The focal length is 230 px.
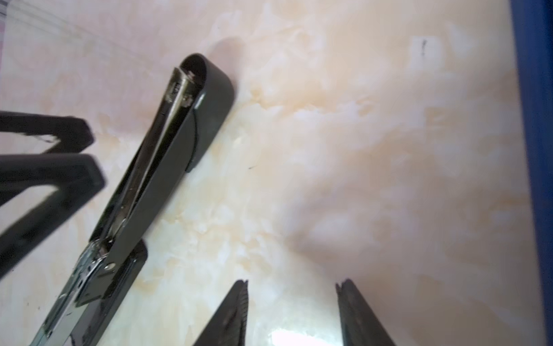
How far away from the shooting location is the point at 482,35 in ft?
0.26

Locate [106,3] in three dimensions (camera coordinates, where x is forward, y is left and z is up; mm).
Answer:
(236, 171, 161)

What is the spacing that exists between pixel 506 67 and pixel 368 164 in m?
0.06

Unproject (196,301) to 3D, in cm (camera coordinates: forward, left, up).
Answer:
(15.4, 5.1, -7.7)

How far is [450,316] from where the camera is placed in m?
0.08

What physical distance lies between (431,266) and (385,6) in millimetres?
107

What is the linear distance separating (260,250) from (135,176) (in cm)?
8.8

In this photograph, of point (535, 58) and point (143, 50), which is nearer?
point (535, 58)

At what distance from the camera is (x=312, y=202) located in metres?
0.11

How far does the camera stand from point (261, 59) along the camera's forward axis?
133 millimetres

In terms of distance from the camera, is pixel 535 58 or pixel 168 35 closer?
pixel 535 58

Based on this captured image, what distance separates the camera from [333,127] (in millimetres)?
109

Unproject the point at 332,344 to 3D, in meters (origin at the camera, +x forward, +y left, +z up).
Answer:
(0.106, -0.027, -0.074)

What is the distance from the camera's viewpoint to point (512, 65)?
7.5 cm

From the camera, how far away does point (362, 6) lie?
0.10 meters

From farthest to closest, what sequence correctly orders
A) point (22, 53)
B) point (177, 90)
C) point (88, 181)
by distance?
point (22, 53) > point (177, 90) > point (88, 181)

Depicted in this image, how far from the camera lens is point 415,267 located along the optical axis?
90 millimetres

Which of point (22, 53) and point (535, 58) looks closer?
point (535, 58)

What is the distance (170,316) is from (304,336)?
0.339 feet

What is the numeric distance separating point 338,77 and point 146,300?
7.82 inches

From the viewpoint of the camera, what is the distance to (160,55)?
185 millimetres

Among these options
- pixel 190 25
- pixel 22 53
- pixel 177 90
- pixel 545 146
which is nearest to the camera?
pixel 545 146

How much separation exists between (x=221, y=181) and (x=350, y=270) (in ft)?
0.29
